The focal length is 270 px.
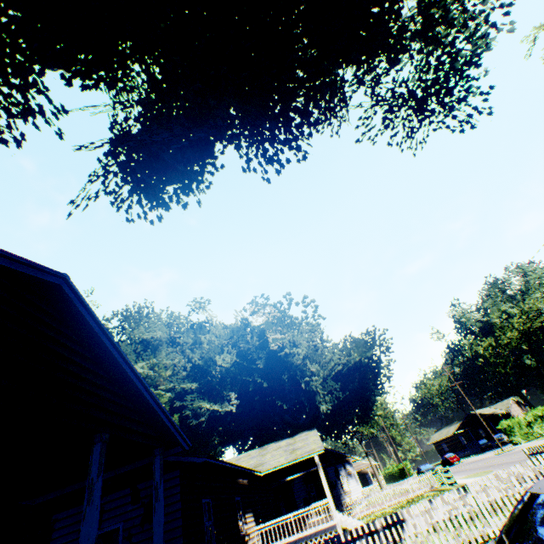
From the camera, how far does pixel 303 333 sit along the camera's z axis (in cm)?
2964

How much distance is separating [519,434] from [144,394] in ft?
166

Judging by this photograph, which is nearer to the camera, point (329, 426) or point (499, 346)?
point (329, 426)

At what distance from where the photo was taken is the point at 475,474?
22406 mm

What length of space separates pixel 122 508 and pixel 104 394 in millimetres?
6954

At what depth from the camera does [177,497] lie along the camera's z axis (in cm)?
969

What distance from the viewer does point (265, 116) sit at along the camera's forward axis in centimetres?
962

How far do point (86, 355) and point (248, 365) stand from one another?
24.7 meters

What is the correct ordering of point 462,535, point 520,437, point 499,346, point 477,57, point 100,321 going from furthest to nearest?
point 499,346 > point 520,437 > point 477,57 > point 462,535 > point 100,321

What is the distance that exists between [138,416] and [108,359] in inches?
76.5

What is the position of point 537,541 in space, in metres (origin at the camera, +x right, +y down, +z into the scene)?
(2.88, 2.92, 2.95)

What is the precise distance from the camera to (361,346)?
86.4ft

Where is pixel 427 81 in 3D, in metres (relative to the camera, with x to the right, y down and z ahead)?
(7.00, -8.56, 12.20)

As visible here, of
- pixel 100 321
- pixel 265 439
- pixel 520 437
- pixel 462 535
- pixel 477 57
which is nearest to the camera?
pixel 100 321

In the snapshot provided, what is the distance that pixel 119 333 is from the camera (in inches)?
1100

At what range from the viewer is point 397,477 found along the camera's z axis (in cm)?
6706

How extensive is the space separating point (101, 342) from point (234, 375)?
917 inches

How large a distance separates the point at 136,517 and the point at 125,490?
40.1 inches

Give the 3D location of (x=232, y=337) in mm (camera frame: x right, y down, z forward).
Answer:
(-4589, 7648, 31578)

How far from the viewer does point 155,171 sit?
9.17 meters

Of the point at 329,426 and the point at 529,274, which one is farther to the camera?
the point at 529,274

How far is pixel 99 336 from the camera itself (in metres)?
5.81

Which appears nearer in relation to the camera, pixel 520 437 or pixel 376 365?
pixel 376 365
